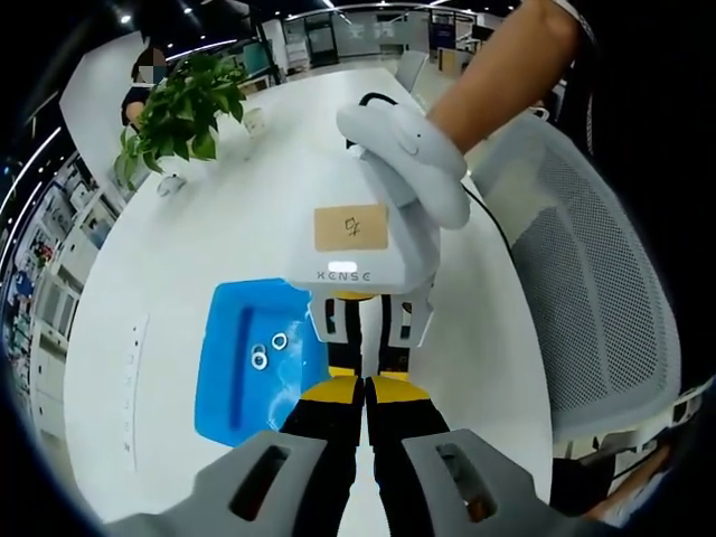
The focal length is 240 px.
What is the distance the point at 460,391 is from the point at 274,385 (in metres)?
0.19

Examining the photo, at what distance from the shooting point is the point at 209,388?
17.9cm

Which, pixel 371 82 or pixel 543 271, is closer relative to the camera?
pixel 543 271

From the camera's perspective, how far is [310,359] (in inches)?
7.54

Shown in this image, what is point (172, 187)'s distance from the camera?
49.0 centimetres

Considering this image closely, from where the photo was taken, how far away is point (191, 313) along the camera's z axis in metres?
0.27

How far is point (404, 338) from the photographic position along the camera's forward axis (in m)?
0.16

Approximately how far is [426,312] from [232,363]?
21.8 centimetres

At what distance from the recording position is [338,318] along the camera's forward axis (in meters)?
0.17

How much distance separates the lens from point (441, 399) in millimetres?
195

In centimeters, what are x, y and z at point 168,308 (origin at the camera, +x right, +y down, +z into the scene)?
(-31.5, 6.2, 28.3)

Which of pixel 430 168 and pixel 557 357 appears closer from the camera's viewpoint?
pixel 430 168

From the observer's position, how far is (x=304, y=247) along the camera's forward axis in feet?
0.28

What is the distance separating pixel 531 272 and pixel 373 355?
0.887 ft

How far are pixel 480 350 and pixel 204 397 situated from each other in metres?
0.28

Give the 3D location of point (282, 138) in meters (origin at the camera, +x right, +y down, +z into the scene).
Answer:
(-0.219, -0.357, 0.543)

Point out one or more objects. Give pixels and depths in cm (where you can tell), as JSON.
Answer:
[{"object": "mesh office chair", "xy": [604, 281]}, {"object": "container", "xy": [229, 337], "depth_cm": 23.2}]
